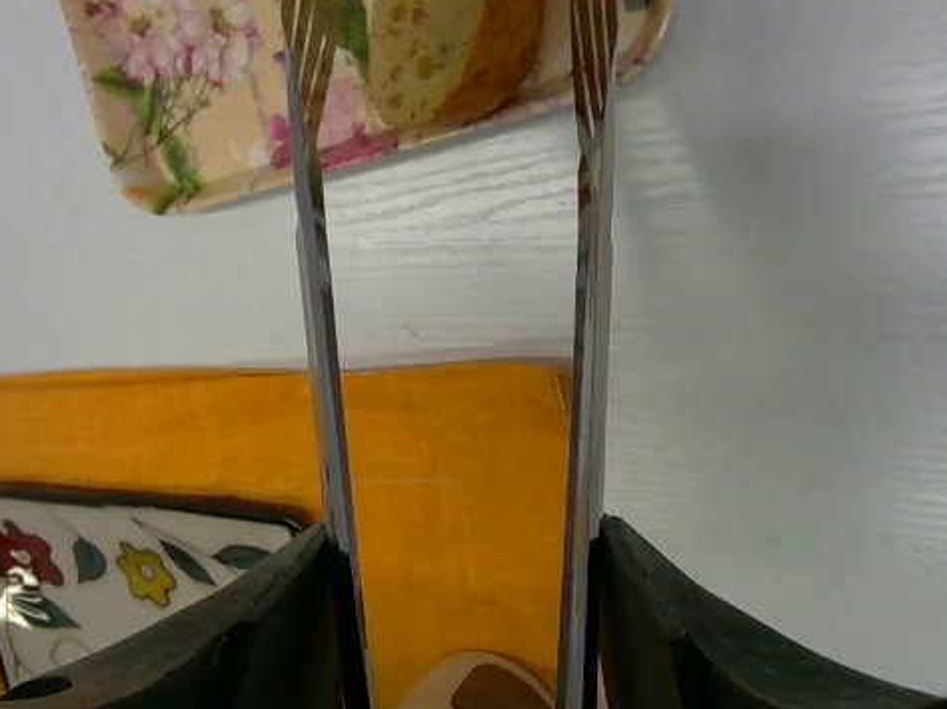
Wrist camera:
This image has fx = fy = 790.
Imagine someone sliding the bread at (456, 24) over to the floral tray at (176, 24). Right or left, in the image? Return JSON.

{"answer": "left"}

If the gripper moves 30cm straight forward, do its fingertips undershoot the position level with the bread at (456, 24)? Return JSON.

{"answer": false}

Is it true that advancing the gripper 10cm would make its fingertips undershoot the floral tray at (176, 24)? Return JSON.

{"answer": true}

